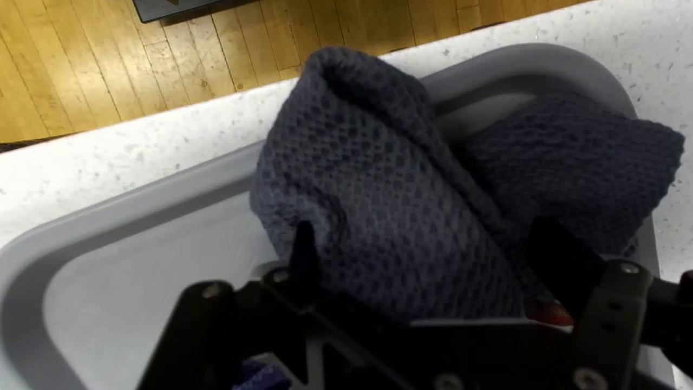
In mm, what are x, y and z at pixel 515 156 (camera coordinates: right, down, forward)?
(67, -14, 160)

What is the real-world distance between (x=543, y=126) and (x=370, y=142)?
7.6 cm

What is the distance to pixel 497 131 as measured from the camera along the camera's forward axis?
0.165 metres

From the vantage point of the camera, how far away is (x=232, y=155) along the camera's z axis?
15.9 centimetres

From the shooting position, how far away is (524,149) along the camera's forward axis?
0.159 m

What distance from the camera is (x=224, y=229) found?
7.13 inches

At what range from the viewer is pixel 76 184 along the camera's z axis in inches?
6.72

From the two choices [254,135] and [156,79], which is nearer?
[254,135]

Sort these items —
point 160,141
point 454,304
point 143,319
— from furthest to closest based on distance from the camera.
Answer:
point 143,319, point 160,141, point 454,304

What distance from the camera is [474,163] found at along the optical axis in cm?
16.5

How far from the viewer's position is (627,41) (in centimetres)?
17.7

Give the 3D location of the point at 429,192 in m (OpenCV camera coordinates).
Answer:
(0.026, 0.000, 0.128)

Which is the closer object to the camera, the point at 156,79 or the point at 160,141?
the point at 160,141

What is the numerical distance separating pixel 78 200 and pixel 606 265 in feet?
0.664

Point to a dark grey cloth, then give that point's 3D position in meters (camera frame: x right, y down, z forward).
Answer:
(378, 179), at (0.010, -0.004, 0.133)

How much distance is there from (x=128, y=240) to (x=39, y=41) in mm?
1031

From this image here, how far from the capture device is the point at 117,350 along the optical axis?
0.632ft

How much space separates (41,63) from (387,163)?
3.685 feet
